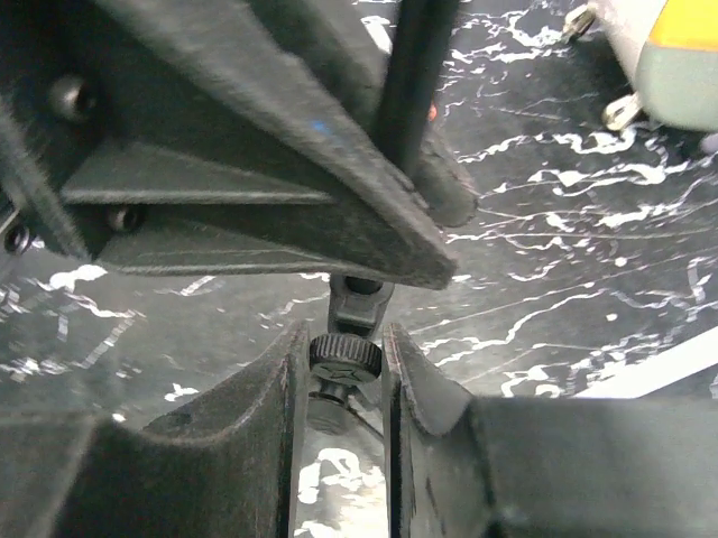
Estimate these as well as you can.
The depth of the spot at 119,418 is 27 cm.
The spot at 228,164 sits 9 cm from the camera.
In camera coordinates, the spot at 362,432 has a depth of 28 cm.
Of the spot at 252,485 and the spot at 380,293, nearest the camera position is the spot at 252,485.
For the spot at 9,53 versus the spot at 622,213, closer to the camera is the spot at 9,53.
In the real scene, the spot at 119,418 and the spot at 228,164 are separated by 23 cm, point to point.
